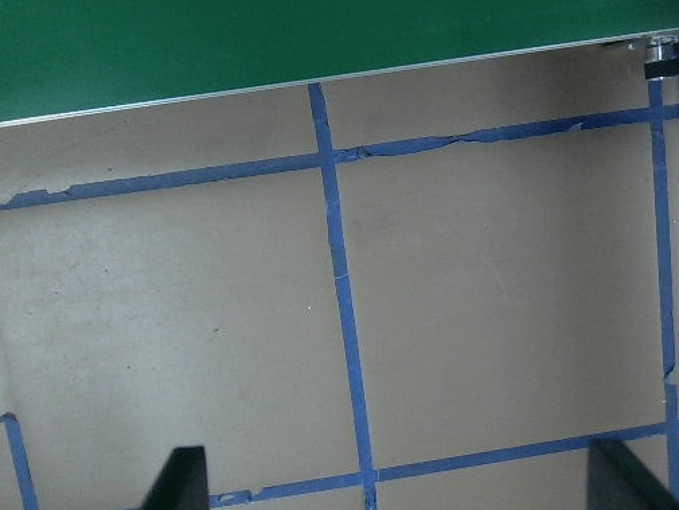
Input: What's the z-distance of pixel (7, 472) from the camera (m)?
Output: approximately 0.459 m
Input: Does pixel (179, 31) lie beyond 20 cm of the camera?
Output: yes
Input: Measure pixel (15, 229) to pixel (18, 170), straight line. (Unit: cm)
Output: approximately 4.0 cm
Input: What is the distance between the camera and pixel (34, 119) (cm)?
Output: approximately 34.5 cm
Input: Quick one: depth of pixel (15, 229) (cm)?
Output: approximately 42.7 cm
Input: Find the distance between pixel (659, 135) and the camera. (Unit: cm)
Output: approximately 44.0 cm
